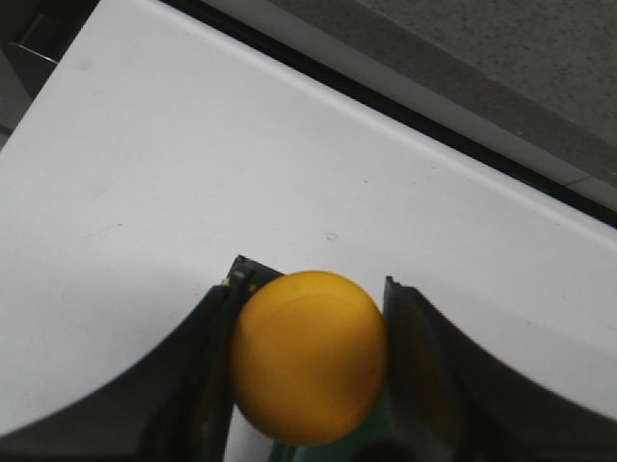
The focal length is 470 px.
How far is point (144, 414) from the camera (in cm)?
6.4
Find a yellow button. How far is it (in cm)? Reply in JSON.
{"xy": [309, 342], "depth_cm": 10.7}
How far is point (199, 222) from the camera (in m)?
0.337
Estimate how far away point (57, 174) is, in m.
0.320
